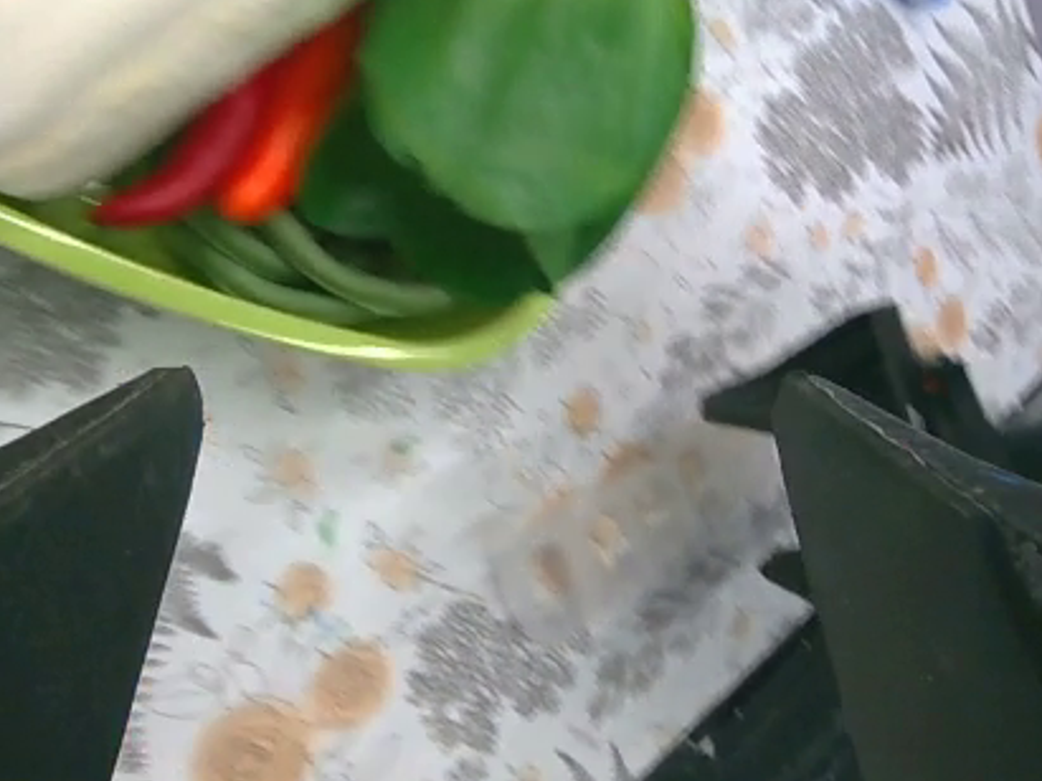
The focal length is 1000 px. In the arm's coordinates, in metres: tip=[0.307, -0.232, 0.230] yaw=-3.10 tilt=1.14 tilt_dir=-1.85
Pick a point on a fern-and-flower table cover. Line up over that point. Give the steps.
Fern-and-flower table cover: pixel (346, 711)
Spot straight below the gripper: (124, 418)
Gap right in the image ≈ 0.083 m
Gap up in the image ≈ -0.102 m
Image right, in the arm's axes = (cos(yaw), sin(yaw)) = (cos(-3.10), sin(-3.10)) = (-0.999, -0.042)
Image up, in the arm's axes = (-sin(yaw), cos(yaw)) = (0.042, -0.999)
Move = gap right × image right + gap up × image up = 0.083 × (-0.999, -0.042) + (-0.102) × (0.042, -0.999) = (-0.087, 0.098) m
Goal = tip + move = (0.307, -0.232) + (-0.087, 0.098) = (0.220, -0.134) m
Length of the move = √((-0.087)² + 0.098²) = 0.131 m
Lined up to begin with (within 0.02 m)? 0.131 ≥ 0.02, so no
